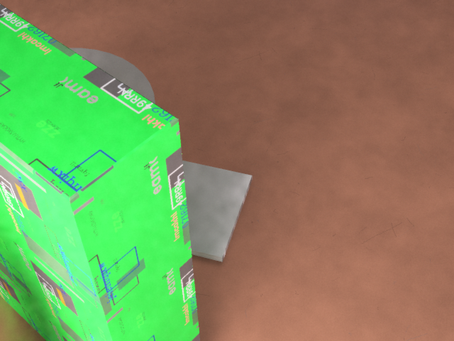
Input: Give the 3D distance separating the point at (x=13, y=268) and the point at (x=124, y=181). A rough figure will do. Use a full sentence.
Output: In the real scene, the point at (x=13, y=268) and the point at (x=124, y=181) are separated by 163 mm, point to point.
Input: From this vantage point, how far off is the point at (x=13, y=268)? A rough figure will do. Use a full sentence.
Output: The z-distance from the camera to the point at (x=13, y=268) is 396 mm.
Input: I want to know how far the point at (x=12, y=237) is from the point at (x=8, y=332). A rough figure will do. Use a full sentence.
Output: The point at (x=8, y=332) lies at a distance from the point at (x=12, y=237) of about 152 mm.
Input: how much deeper in the frame is the point at (x=12, y=237) than the point at (x=148, y=155)
A rough figure will do. Use a full sentence.
Output: Relative to the camera, the point at (x=12, y=237) is deeper than the point at (x=148, y=155) by 78 mm.
Input: Based on this photo, what's the distance between the point at (x=179, y=325) and the point at (x=278, y=336)? A rough figure will do. Use a full sentence.
Output: Taking depth into account, the point at (x=179, y=325) and the point at (x=278, y=336) are 108 mm apart.
Input: The point at (x=179, y=325) closer than 200 mm to the lens? Return a boolean.
Output: false
Input: Is the point at (x=124, y=181) farther from the camera than the point at (x=278, y=336), or is it the other way around? Use a full sentence.
Output: For the point at (x=124, y=181) versus the point at (x=278, y=336), the deeper object is the point at (x=278, y=336).
